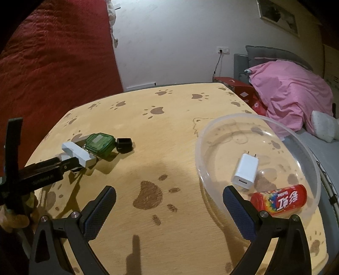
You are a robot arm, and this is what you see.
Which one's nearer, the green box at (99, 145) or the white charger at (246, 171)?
the white charger
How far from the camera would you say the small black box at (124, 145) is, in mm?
223 millimeters
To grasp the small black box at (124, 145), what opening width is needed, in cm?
3.1 centimeters
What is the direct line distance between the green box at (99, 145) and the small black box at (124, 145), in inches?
1.7 inches
